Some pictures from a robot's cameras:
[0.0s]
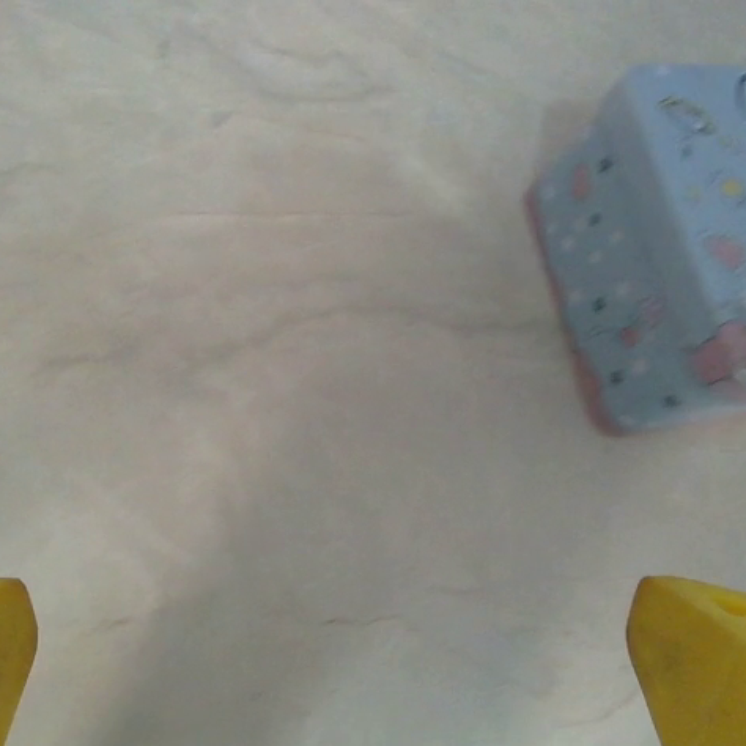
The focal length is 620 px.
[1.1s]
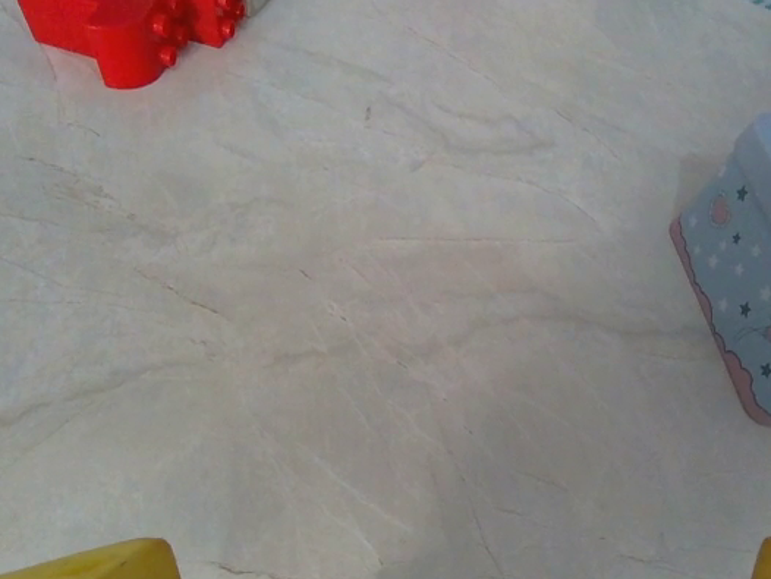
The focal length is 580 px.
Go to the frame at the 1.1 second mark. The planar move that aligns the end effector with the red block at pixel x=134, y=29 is 15 centimetres left and 9 centimetres up.
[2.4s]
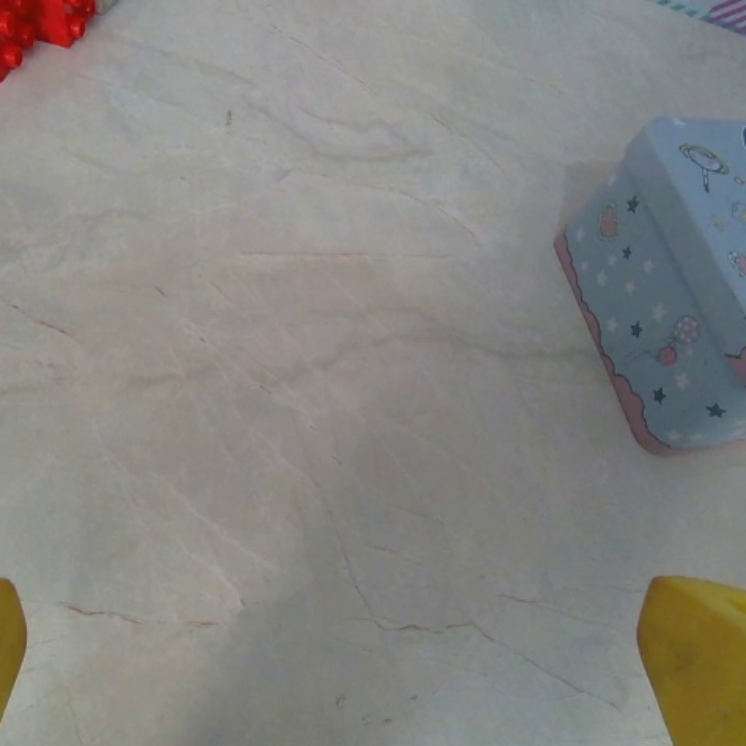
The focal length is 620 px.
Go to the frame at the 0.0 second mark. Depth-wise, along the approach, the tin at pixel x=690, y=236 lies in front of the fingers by 14 centimetres.
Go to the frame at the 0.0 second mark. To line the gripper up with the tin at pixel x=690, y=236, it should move 12 centimetres right and 3 centimetres up.
